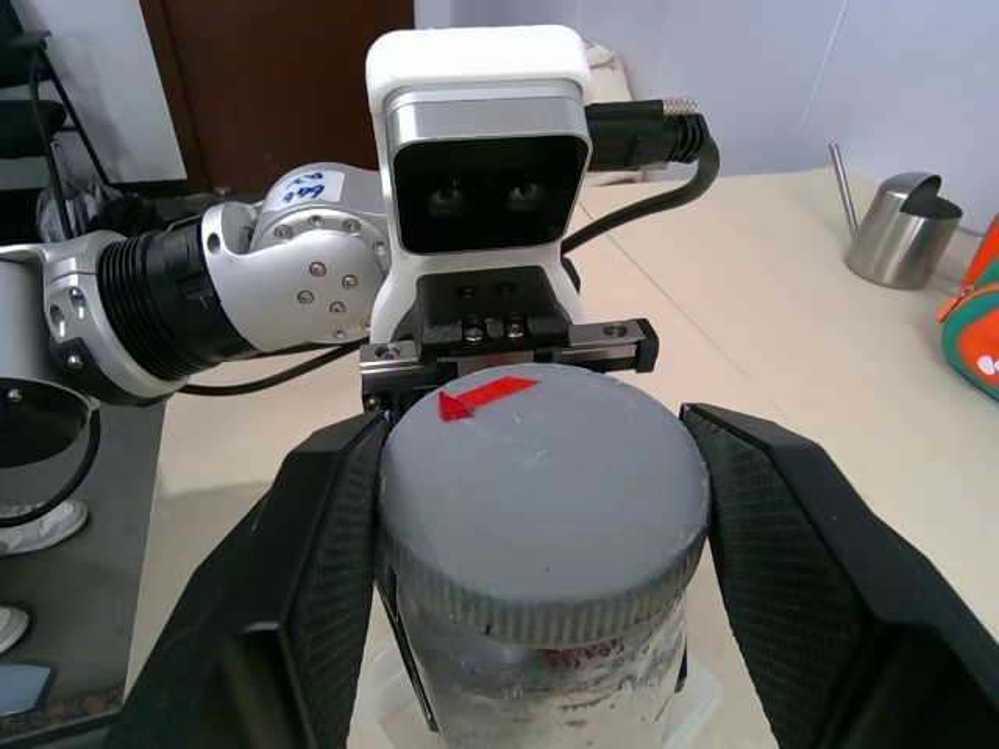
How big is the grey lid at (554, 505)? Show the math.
Actual size ≈ 4.5 cm
Edge pixels: (381, 505), (707, 505)
Size in pixels = 707 - 381 = 326 px
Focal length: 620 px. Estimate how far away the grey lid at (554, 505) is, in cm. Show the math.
Distance = focal length * actual size / size in pixels = 620 * 4.5 / 326 = 8.6 cm
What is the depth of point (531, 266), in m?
0.163
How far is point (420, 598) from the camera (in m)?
0.079
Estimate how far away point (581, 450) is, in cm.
8.9
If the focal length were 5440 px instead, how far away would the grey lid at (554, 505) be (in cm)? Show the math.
Distance = focal length * actual size / size in pixels = 5440 * 4.5 / 326 = 75.1 cm
